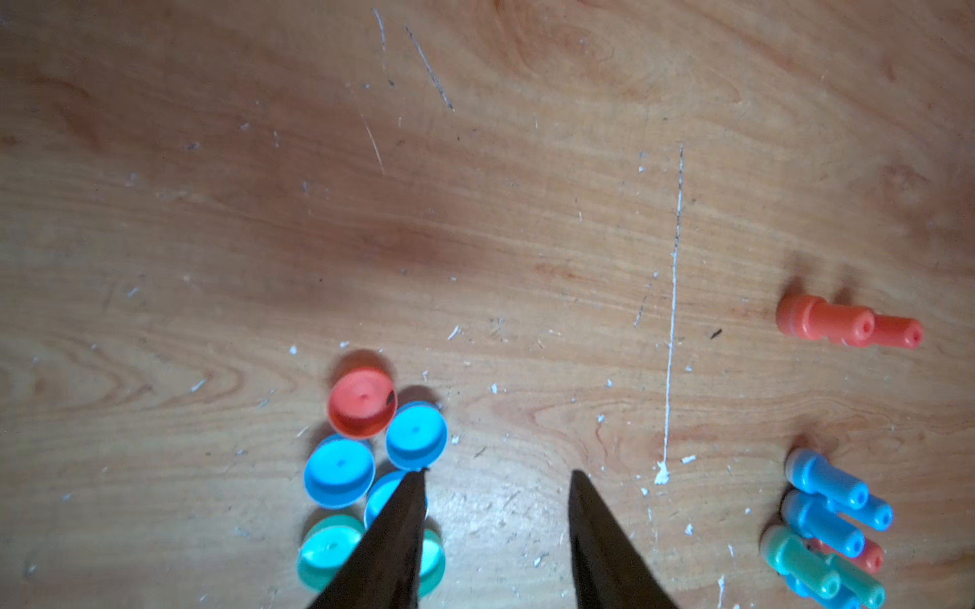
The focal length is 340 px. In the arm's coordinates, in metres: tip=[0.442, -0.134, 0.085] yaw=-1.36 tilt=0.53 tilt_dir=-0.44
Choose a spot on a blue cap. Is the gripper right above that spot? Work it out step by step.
Blue cap: pixel (418, 430)
Where the gripper would land: (445, 405)
Offset right in the image ≈ -0.013 m
Offset up in the image ≈ -0.007 m
Image right, in the arm's axes = (cos(yaw), sin(yaw)) = (cos(-1.36), sin(-1.36)) = (0.209, -0.978)
Image up, in the arm's axes = (-sin(yaw), cos(yaw)) = (0.978, 0.209)
Move = offset right × image right + offset up × image up = -0.013 × (0.209, -0.978) + (-0.007) × (0.978, 0.209) = (-0.010, 0.011) m
Target = tip + move = (0.442, -0.134) + (-0.010, 0.011) = (0.432, -0.123) m
Distance to move = √((-0.010)² + 0.011²) = 0.015 m
Lined up (within 0.02 m)? 0.015 < 0.02, so yes
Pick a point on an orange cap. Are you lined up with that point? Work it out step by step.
Orange cap: pixel (360, 411)
Where the gripper would land: (445, 405)
Offset right in the image ≈ -0.036 m
Offset up in the image ≈ 0.003 m
Image right, in the arm's axes = (cos(yaw), sin(yaw)) = (cos(-1.36), sin(-1.36)) = (0.209, -0.978)
Image up, in the arm's axes = (-sin(yaw), cos(yaw)) = (0.978, 0.209)
Move = offset right × image right + offset up × image up = -0.036 × (0.209, -0.978) + 0.003 × (0.978, 0.209) = (-0.005, 0.036) m
Target = tip + move = (0.442, -0.134) + (-0.005, 0.036) = (0.437, -0.098) m
Distance to move = √((-0.005)² + 0.036²) = 0.036 m
Lined up (within 0.02 m)? 0.036 ≥ 0.02, so no
